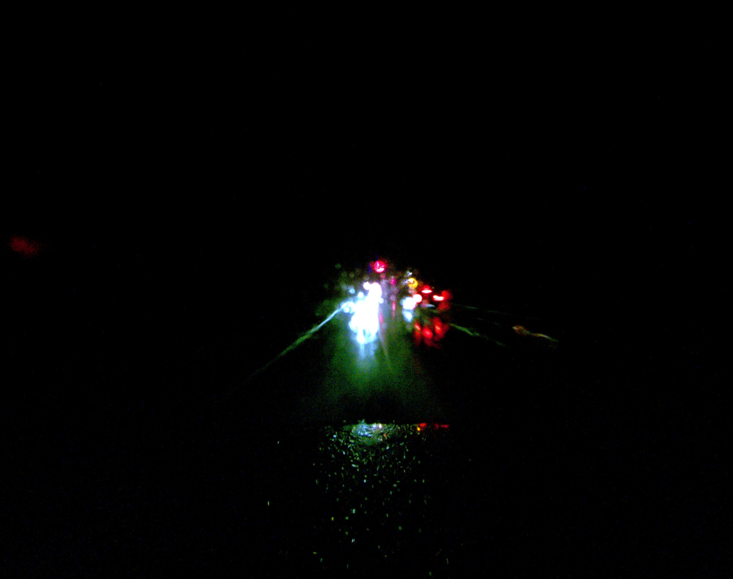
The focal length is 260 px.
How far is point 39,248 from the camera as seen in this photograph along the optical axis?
456 centimetres

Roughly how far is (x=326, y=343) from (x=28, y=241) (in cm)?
615

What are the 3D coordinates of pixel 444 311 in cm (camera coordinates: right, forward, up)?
(429, 1431, -104)

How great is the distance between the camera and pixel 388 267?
2742 inches

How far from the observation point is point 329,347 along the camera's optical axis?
733 centimetres

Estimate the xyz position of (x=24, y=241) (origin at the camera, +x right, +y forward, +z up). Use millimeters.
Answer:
(-6039, 4525, 895)

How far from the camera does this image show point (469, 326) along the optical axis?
1038cm

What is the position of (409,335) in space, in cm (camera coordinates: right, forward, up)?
(144, 884, -146)

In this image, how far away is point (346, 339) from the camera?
8.30m

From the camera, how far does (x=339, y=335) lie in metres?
9.33

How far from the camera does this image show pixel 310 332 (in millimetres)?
9394

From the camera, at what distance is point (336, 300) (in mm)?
31352

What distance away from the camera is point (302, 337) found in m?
8.57

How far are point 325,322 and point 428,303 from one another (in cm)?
592
